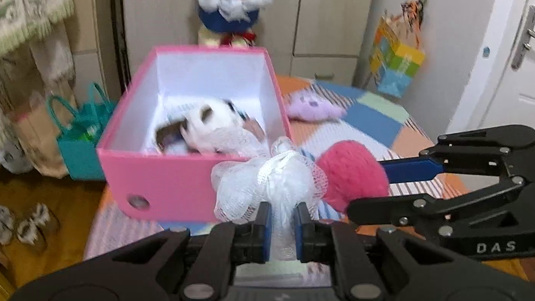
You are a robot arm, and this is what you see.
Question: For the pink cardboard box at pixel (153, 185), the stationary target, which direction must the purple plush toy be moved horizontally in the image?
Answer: Left

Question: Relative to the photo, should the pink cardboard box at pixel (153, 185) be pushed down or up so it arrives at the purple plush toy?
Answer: Up

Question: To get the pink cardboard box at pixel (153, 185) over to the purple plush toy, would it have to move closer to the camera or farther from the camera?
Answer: Farther

